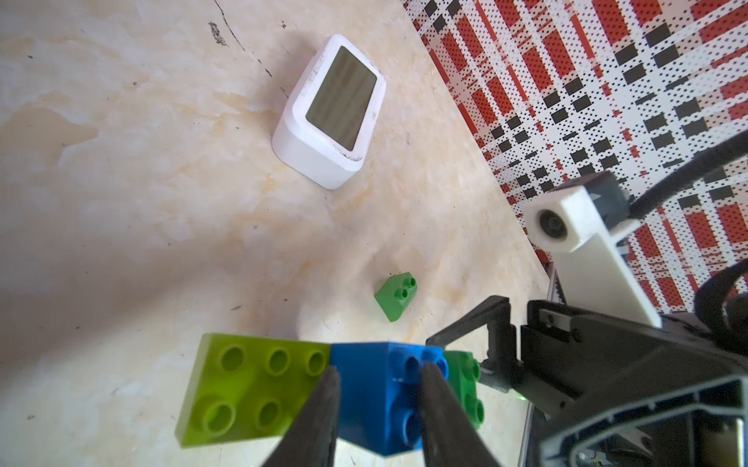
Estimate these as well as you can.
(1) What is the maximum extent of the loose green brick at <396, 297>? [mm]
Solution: My estimate is 43 mm.
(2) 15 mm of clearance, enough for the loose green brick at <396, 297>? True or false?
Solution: false
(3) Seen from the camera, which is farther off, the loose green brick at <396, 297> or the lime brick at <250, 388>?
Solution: the loose green brick
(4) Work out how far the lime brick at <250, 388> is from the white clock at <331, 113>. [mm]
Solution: Close to 201 mm.
